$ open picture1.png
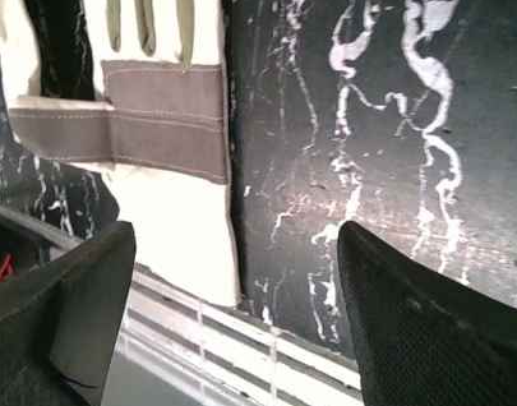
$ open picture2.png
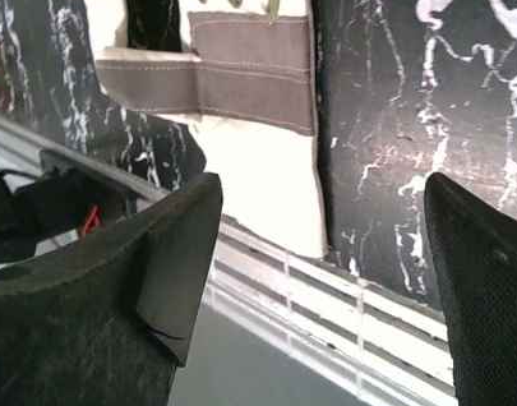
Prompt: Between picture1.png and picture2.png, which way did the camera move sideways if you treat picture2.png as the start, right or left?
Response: right

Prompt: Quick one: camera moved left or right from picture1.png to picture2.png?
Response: left

